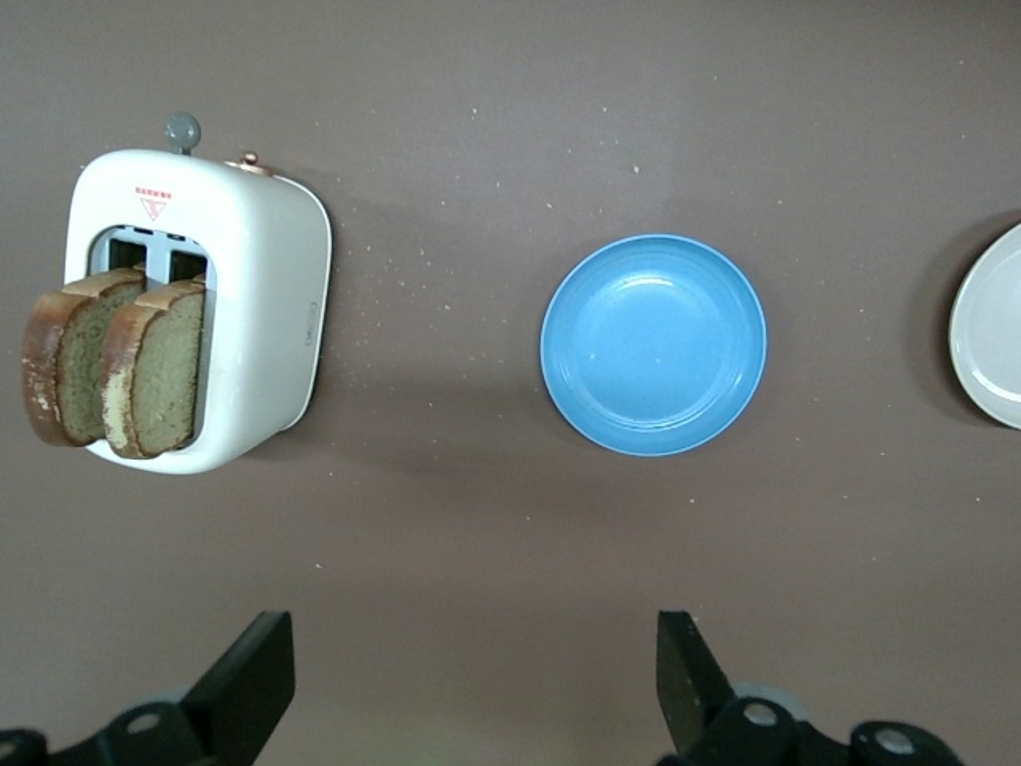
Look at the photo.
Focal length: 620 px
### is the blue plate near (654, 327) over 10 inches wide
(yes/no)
no

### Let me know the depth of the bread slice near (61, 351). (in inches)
approx. 13.8 inches

